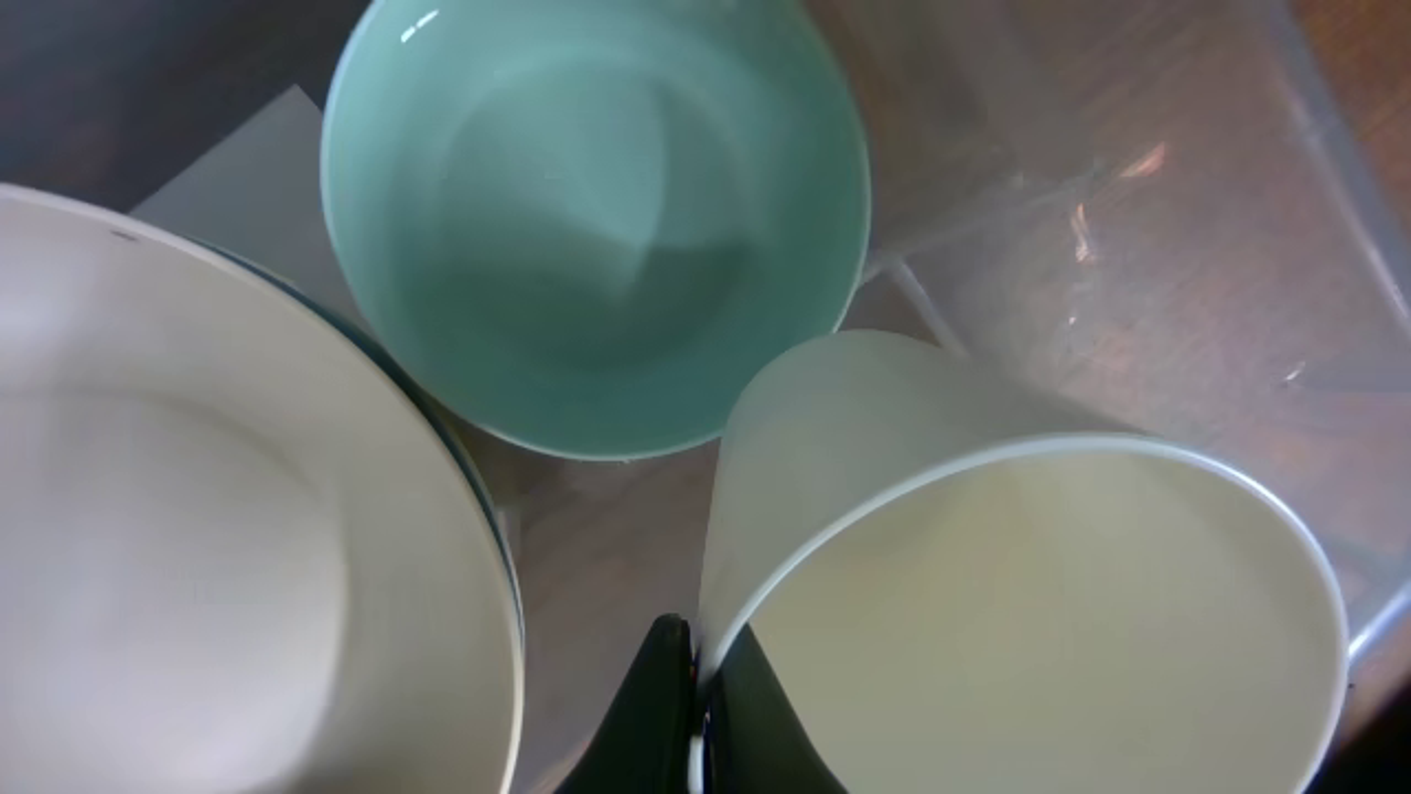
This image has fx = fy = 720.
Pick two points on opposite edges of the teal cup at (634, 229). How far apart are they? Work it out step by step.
Actual span ~ 12.7 cm
Opposite edges: (329, 229), (865, 229)
Span in pixels = 865 - 329 = 536 px
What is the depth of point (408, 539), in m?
0.180
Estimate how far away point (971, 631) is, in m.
0.147
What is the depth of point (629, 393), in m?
0.198
